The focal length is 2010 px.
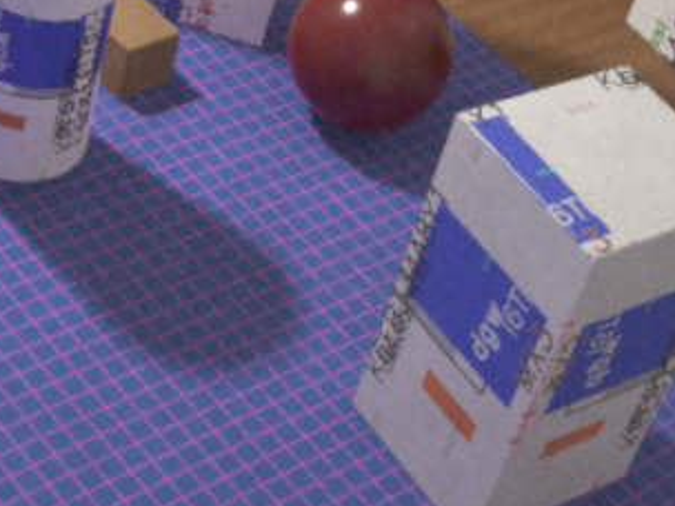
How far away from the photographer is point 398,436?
68.7 cm

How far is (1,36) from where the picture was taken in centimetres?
69.5

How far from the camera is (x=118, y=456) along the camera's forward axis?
2.182ft

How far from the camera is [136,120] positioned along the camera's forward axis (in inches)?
30.95

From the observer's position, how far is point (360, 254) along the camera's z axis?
2.499 feet

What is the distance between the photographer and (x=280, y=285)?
74.0cm

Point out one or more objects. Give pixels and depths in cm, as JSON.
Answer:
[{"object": "box", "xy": [549, 296], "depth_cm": 60.1}, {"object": "ball", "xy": [371, 49], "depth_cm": 76.6}]
